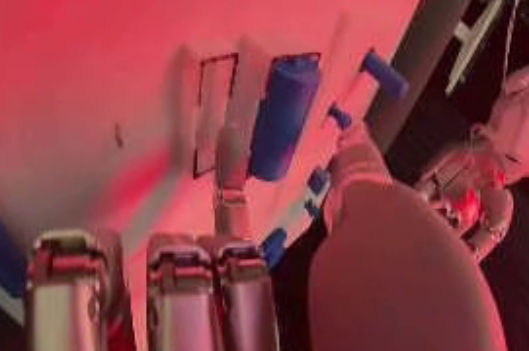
1. gripper aperture needed for the blue cylinder located at column 284, row 117? Give it in cm. Roughly is fine.
3 centimetres
